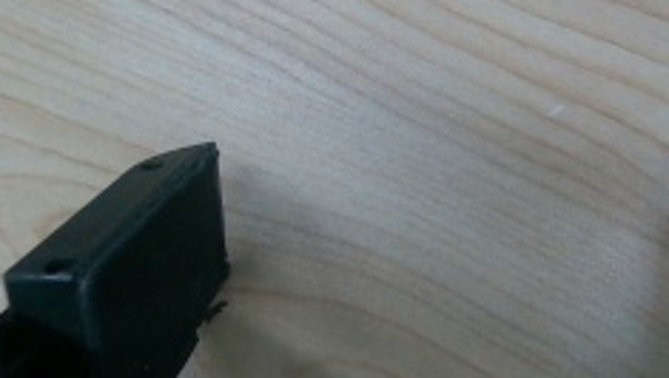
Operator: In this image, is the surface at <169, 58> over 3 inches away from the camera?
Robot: Yes
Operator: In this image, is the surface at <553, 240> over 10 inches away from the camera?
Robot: No
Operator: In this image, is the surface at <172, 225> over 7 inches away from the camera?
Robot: No
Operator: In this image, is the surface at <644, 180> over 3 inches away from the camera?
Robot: Yes
